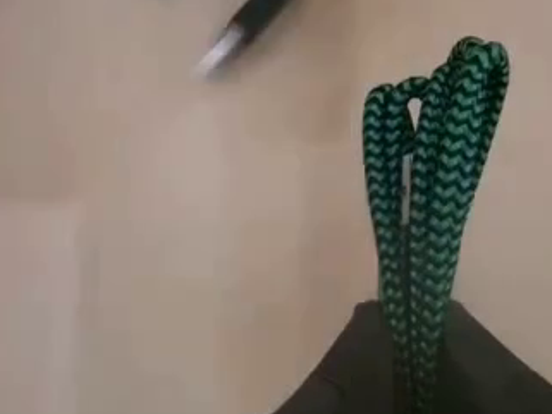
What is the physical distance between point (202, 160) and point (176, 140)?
1.1 cm

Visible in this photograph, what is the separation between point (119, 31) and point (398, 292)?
6.06 inches

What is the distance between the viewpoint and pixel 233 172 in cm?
19.6

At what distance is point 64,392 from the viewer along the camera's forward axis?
7.66 inches

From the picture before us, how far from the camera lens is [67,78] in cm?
20.4

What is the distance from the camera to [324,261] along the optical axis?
0.19 metres

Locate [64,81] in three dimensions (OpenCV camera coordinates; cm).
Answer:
(-7.2, -4.3, 20.4)

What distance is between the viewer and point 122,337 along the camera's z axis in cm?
19.5

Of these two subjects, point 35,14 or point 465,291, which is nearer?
point 465,291

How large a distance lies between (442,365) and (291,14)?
0.506 ft

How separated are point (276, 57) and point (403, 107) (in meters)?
0.11

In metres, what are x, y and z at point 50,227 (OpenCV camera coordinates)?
(-0.076, 0.007, 0.200)

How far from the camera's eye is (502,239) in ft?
0.61

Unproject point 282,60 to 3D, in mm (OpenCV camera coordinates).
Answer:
(3, -51, 199)

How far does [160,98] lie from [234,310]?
0.253ft

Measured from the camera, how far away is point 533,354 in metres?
0.18

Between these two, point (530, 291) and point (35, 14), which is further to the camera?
point (35, 14)

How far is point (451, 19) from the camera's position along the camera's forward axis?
19.5 cm

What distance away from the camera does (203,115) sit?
0.20 metres

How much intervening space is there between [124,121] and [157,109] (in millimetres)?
12
